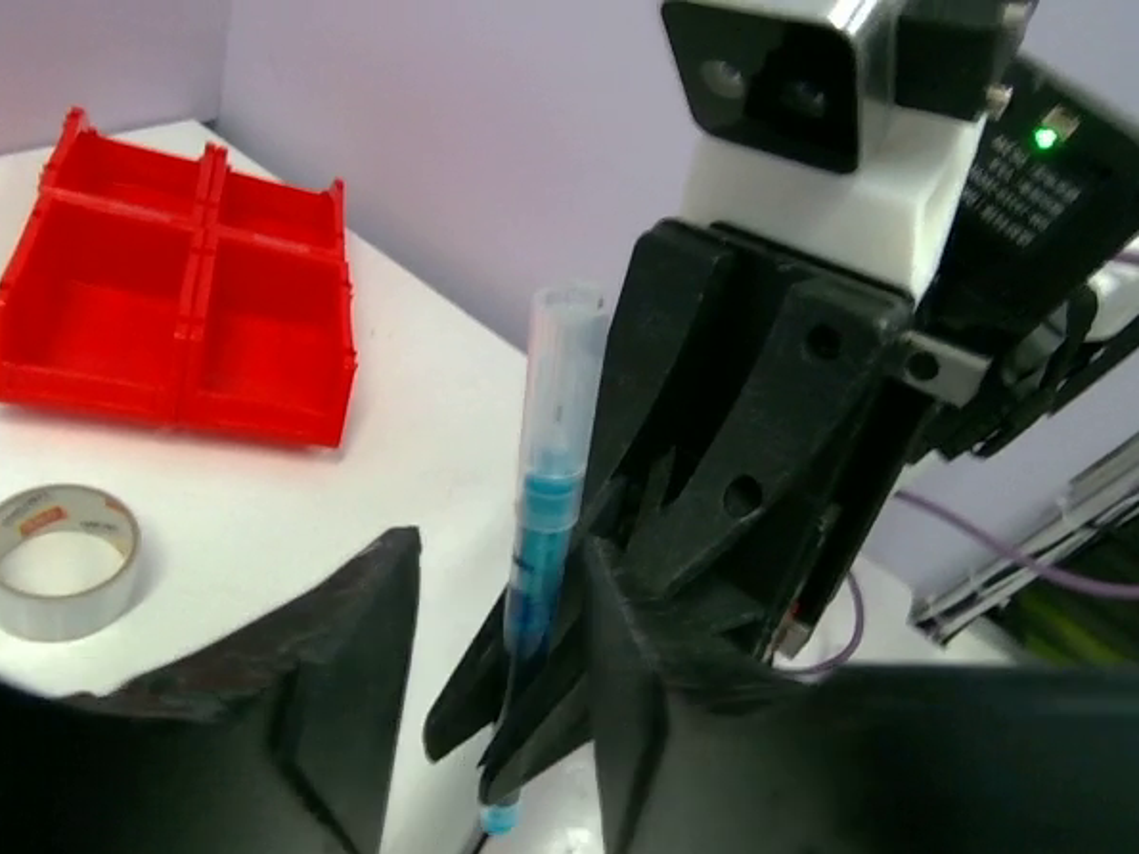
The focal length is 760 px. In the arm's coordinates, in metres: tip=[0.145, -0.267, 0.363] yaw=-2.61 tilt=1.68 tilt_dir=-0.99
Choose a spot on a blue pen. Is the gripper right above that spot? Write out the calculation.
Blue pen: at (571, 320)
Going straight down, the gripper lands at: (495, 550)
Error right in the image ≈ -0.011 m (measured in the arm's xy plane; from this camera angle, the point appears right of the landing spot)
Error up in the image ≈ -0.004 m
Image right, in the arm's axes = (cos(yaw), sin(yaw)) = (cos(-2.61), sin(-2.61)) = (-0.862, -0.507)
Image up, in the arm's axes = (-sin(yaw), cos(yaw)) = (0.507, -0.862)
Move = error right × image right + error up × image up = -0.011 × (-0.862, -0.507) + (-0.004) × (0.507, -0.862) = (0.007, 0.009) m
New position = tip + move = (0.145, -0.267) + (0.007, 0.009) = (0.152, -0.258) m
Distance to move = √(0.007² + 0.009²) = 0.011 m
Lined up (within 0.02 m)? 0.011 < 0.02, so yes
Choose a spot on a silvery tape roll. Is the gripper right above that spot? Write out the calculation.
Silvery tape roll: at (52, 508)
Going straight down, the gripper lands at: (495, 550)
Error right in the image ≈ -0.180 m
Error up in the image ≈ 0.220 m
Image right, in the arm's axes = (cos(yaw), sin(yaw)) = (cos(-2.61), sin(-2.61)) = (-0.862, -0.507)
Image up, in the arm's axes = (-sin(yaw), cos(yaw)) = (0.507, -0.862)
Move = error right × image right + error up × image up = -0.180 × (-0.862, -0.507) + 0.220 × (0.507, -0.862) = (0.267, -0.098) m
New position = tip + move = (0.145, -0.267) + (0.267, -0.098) = (0.412, -0.365) m
Distance to move = √(0.267² + (-0.098)²) = 0.284 m
Lined up (within 0.02 m)? 0.284 ≥ 0.02, so no
